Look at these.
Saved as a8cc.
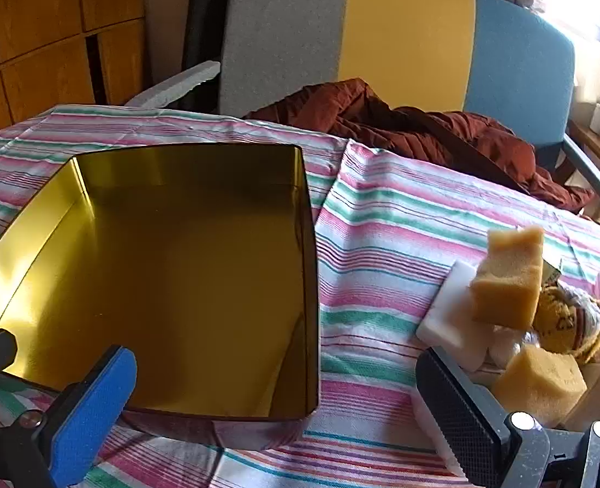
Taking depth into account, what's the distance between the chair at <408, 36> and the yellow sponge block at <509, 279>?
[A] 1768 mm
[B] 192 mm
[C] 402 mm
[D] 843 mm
[D] 843 mm
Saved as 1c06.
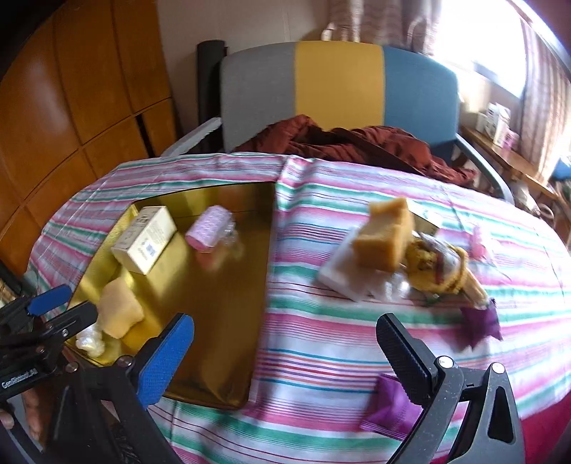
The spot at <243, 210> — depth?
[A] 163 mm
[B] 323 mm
[B] 323 mm
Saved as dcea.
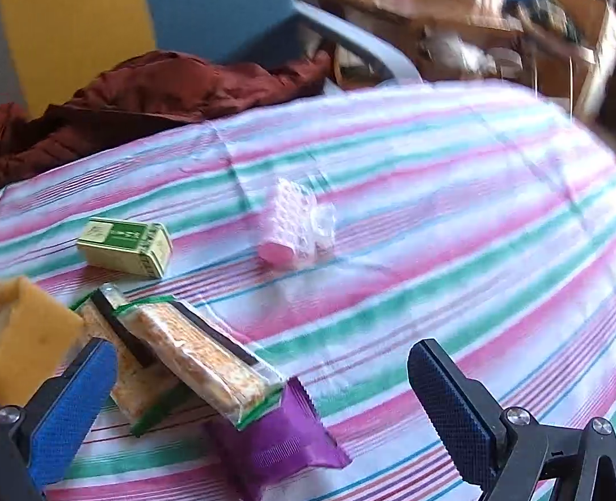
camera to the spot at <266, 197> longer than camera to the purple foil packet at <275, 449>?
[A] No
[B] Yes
[B] Yes
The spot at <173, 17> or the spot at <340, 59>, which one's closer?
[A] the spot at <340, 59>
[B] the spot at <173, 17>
[B] the spot at <173, 17>
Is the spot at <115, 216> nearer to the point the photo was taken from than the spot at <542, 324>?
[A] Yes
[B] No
[B] No
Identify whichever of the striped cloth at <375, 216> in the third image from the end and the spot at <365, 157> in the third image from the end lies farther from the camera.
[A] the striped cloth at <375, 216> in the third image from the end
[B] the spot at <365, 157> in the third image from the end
[B] the spot at <365, 157> in the third image from the end
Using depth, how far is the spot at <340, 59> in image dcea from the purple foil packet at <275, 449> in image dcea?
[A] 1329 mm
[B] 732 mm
[A] 1329 mm
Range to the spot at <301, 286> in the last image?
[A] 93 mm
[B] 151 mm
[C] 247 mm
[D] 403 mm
[C] 247 mm
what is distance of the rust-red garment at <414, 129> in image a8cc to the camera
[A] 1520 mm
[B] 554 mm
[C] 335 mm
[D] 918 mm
[B] 554 mm
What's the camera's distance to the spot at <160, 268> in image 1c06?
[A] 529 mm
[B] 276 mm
[B] 276 mm
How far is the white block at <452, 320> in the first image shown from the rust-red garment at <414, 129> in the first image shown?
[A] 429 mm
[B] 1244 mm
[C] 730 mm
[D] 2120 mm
[A] 429 mm
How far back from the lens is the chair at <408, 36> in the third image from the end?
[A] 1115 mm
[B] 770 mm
[B] 770 mm
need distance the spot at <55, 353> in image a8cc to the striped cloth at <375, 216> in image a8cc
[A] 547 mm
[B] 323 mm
[B] 323 mm
